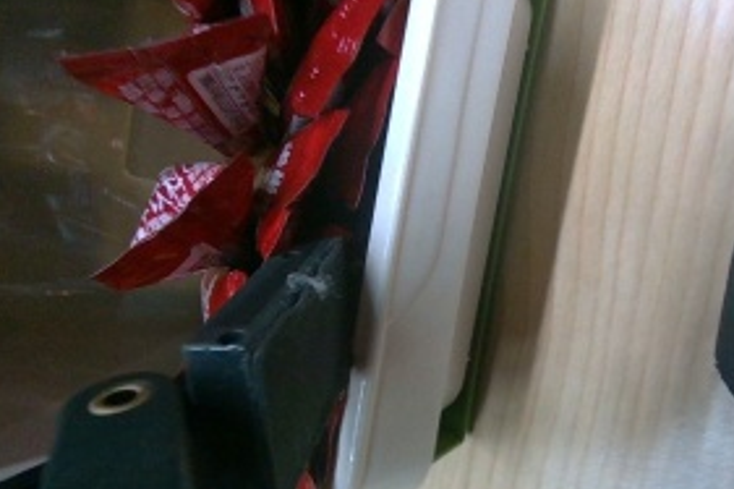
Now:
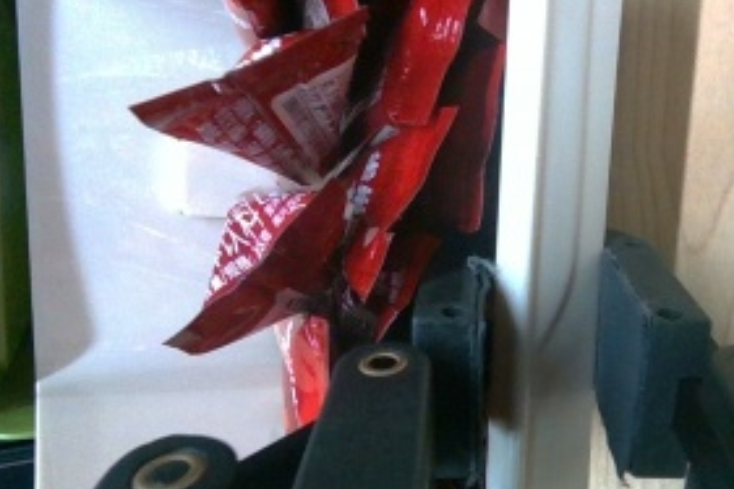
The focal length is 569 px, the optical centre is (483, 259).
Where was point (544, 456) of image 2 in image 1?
moved
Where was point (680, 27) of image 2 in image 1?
out of view
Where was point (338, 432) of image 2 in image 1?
on the gripper
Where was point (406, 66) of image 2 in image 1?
moved
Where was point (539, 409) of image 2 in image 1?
moved
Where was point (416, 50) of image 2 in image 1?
moved
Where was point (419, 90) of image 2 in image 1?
moved
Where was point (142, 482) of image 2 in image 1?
on the gripper
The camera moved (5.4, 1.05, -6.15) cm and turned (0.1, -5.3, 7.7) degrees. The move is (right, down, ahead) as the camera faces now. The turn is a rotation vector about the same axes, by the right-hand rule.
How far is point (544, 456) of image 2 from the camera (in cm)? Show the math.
Same point in image 1: it moved, so can't triangulate
Estimated depth ≈ 7.9 cm
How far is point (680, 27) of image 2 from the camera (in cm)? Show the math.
Same point in image 1: out of view, so can't triangulate
Estimated depth ≈ 12.0 cm
